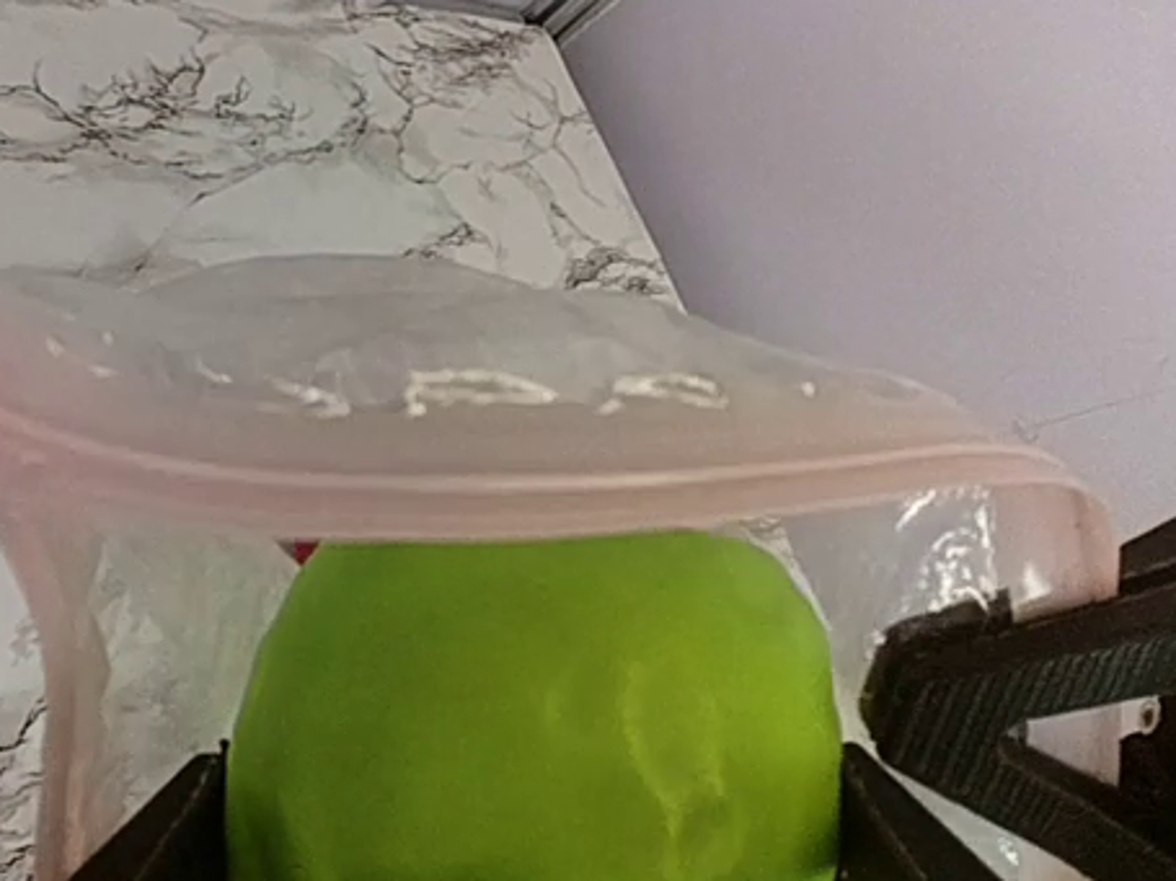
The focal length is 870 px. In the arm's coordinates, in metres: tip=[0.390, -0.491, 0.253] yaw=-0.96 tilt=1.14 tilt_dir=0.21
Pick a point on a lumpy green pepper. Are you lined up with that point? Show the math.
Lumpy green pepper: at (549, 745)
Spot straight below the gripper: (525, 801)
Gap right in the picture ≈ -0.014 m (measured parallel to the ground, though from here the point appears right of the landing spot)
Gap up in the picture ≈ 0.005 m
Picture right, in the arm's axes = (cos(yaw), sin(yaw)) = (cos(-0.96), sin(-0.96)) = (0.574, -0.819)
Picture up, in the arm's axes = (-sin(yaw), cos(yaw)) = (0.819, 0.574)
Move = gap right × picture right + gap up × picture up = -0.014 × (0.574, -0.819) + 0.005 × (0.819, 0.574) = (-0.004, 0.014) m
Goal = tip + move = (0.390, -0.491) + (-0.004, 0.014) = (0.386, -0.477) m
Distance to move = √((-0.004)² + 0.014²) = 0.015 m
Lined up (within 0.02 m)? 0.015 < 0.02, so yes
